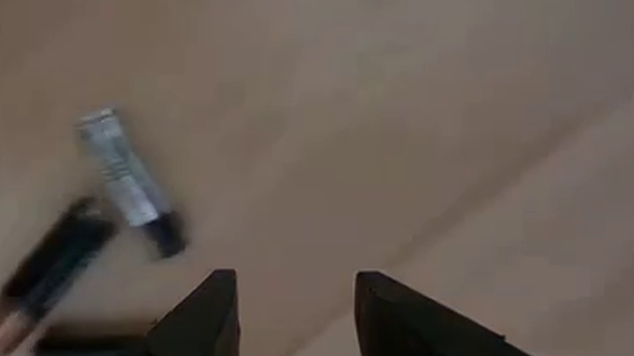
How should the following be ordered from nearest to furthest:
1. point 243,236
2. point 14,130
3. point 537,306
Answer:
1. point 14,130
2. point 243,236
3. point 537,306

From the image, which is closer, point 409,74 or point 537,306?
point 409,74

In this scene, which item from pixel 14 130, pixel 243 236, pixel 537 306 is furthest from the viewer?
pixel 537 306

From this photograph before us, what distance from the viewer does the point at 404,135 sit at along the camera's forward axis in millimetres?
161

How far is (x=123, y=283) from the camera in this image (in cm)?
15.6

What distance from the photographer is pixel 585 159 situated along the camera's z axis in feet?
0.571

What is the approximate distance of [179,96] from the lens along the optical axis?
0.479ft

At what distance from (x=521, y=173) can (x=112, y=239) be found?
118mm

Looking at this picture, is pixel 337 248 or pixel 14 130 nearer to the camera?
pixel 14 130

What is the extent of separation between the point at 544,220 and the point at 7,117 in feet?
0.506

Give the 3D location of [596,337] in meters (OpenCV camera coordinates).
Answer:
(0.089, 0.052, 0.192)

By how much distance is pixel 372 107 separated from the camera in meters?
0.157

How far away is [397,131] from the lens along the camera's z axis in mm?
160

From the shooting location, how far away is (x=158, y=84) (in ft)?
0.473

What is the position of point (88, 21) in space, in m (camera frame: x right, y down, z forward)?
(-0.057, -0.039, 0.137)

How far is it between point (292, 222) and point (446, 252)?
0.048 meters

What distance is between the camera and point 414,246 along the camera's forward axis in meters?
0.171

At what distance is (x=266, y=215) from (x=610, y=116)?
10.2cm

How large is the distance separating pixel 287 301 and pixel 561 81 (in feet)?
0.324

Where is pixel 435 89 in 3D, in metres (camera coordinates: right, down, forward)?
(0.032, -0.024, 0.160)

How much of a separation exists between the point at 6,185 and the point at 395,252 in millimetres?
111

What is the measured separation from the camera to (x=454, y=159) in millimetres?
166

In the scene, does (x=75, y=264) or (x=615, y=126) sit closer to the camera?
(x=75, y=264)
